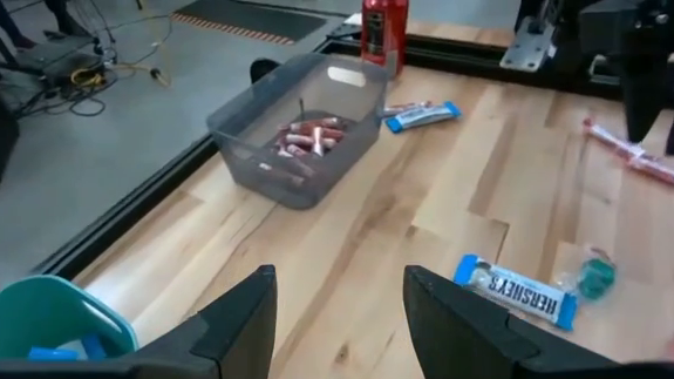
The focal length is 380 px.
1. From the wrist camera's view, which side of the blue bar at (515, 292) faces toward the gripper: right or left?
left
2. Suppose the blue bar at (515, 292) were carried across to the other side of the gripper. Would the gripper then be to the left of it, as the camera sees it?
no
